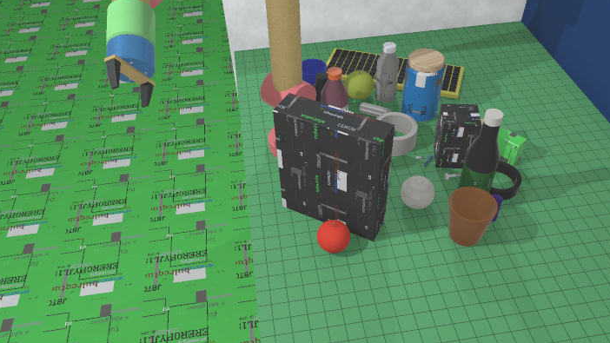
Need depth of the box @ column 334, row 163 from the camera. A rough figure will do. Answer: Roughly 91 centimeters.
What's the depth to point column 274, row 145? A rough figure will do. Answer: Roughly 116 centimeters.
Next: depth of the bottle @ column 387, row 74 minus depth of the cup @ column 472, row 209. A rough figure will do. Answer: Roughly 25 centimeters.
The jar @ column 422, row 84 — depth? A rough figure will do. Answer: Roughly 117 centimeters.
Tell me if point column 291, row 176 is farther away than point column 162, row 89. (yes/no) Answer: No.
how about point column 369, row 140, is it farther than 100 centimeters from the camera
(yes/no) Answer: No.
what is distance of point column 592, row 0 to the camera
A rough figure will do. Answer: Roughly 124 centimeters.
